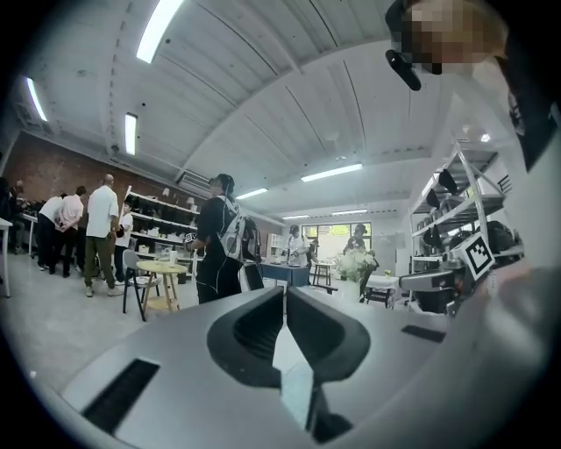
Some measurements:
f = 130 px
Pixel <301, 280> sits 2.22 meters from the camera.
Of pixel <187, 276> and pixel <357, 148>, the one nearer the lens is pixel <357, 148>.
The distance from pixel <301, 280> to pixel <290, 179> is 2.30 meters.
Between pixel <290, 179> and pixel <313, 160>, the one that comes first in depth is pixel <313, 160>.
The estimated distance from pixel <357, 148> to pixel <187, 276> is 4.82 meters.
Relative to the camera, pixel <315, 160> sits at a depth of 2.53 meters.
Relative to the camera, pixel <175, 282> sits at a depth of 2.39 meters.
